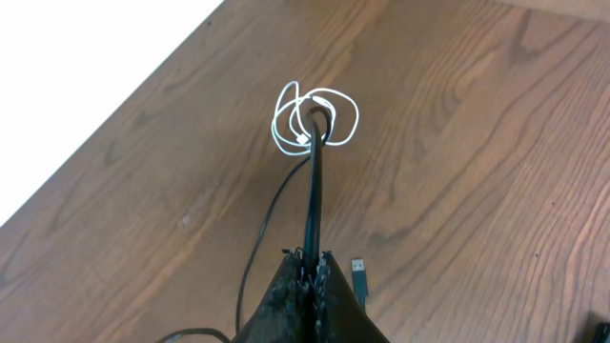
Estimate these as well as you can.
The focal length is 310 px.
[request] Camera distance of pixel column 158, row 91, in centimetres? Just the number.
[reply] 57.6
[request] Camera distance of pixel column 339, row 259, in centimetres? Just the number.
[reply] 35.7
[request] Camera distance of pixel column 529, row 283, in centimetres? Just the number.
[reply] 29.8
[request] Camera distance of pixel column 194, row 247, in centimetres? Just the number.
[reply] 41.6
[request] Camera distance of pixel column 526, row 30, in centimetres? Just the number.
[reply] 41.9
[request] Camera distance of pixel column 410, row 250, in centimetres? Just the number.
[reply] 34.0
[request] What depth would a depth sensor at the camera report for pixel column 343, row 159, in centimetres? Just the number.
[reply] 41.0
